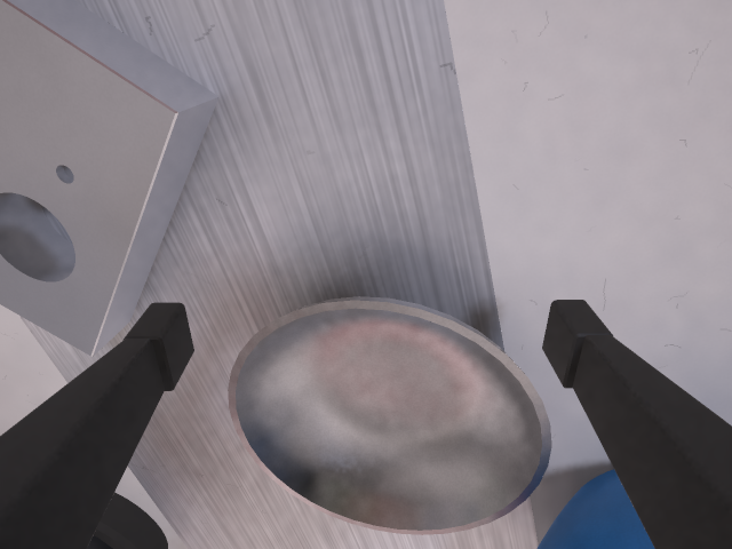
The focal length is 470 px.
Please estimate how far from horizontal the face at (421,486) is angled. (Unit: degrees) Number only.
46
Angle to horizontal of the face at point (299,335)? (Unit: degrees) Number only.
41
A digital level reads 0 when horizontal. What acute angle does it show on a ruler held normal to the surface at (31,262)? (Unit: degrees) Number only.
0
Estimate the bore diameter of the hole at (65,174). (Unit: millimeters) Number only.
6
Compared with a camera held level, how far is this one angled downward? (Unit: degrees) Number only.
57
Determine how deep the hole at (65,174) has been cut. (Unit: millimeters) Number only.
3
